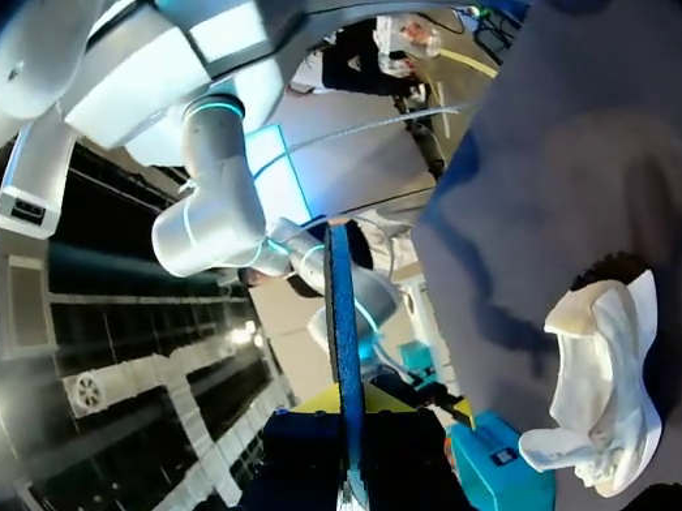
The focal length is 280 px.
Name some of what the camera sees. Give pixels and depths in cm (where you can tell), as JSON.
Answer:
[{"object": "insole", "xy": [344, 335], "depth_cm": 8.9}, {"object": "shoe", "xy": [603, 389]}]

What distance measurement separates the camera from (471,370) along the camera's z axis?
0.733 meters

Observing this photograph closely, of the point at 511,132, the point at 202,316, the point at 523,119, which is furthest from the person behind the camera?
the point at 202,316

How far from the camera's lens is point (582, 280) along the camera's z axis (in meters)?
0.175

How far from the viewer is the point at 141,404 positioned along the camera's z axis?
2924mm

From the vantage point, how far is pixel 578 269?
0.789 ft

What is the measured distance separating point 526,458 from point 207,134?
1.953 ft

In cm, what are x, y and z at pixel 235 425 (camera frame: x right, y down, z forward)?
(-231.8, 355.7, 475.5)

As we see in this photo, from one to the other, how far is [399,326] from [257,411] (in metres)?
5.256

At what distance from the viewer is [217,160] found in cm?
39.0

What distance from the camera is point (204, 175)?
1.235 ft

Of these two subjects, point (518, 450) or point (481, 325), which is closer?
point (518, 450)

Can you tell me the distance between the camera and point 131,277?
12.066ft

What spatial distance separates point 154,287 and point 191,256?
16.183 ft

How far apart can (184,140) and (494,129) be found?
0.510 meters

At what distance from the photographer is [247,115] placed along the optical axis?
50.4 cm

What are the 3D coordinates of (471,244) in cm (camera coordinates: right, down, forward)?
(27.8, -2.7, 54.5)

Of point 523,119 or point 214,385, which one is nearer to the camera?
point 523,119
